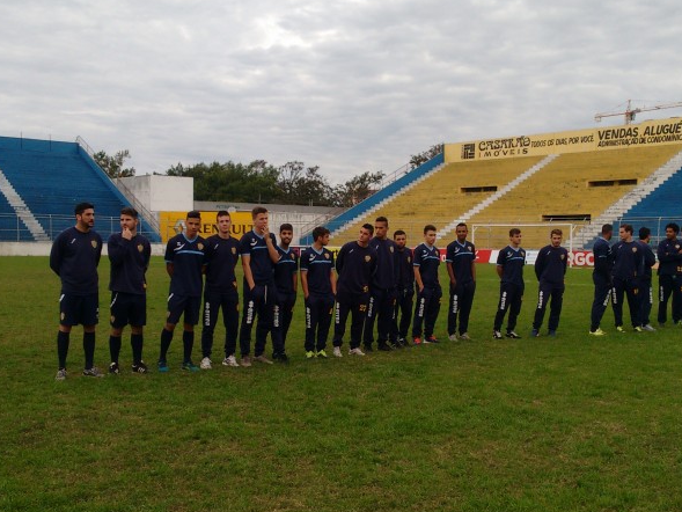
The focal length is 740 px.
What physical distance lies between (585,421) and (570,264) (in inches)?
1120

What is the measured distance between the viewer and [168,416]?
7065 mm

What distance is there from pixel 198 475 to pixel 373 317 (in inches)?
237

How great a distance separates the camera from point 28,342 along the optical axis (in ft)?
37.0

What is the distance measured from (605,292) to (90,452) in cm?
985

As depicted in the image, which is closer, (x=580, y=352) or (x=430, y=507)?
(x=430, y=507)

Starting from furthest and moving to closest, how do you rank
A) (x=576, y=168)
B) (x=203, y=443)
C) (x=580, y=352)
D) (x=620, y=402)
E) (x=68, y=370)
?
(x=576, y=168) > (x=580, y=352) > (x=68, y=370) > (x=620, y=402) > (x=203, y=443)

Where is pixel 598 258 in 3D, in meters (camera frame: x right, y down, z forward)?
(4.58, 0.06, 13.11)

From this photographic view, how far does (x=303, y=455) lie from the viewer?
5934mm

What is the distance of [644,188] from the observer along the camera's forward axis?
43290mm

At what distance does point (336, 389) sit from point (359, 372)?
1.10 m

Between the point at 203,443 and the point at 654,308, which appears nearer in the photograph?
the point at 203,443

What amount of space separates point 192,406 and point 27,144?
5341 cm

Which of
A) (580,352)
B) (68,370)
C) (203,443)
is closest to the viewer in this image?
(203,443)

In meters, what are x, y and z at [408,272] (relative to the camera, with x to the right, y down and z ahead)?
(1.06, 0.27, 11.64)

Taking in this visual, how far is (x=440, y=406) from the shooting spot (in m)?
7.54

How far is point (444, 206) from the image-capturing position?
50.4 m

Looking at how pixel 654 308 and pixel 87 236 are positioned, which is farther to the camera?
pixel 654 308

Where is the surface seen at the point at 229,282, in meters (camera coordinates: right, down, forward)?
(-1.42, 0.34, 9.41)

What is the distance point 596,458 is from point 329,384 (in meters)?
3.51

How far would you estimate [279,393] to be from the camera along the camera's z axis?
8111 mm

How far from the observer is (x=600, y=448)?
6.14 meters

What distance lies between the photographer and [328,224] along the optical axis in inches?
2073
